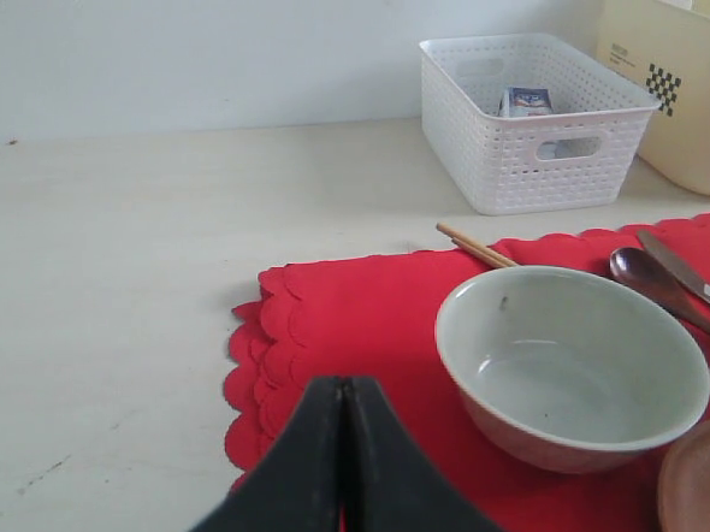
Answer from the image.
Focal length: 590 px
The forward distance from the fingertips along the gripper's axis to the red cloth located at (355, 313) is 255mm.
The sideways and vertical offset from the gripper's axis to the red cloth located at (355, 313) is 8mm to the right and 98mm down.
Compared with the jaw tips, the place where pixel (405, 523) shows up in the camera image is lower.
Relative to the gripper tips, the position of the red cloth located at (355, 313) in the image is higher.
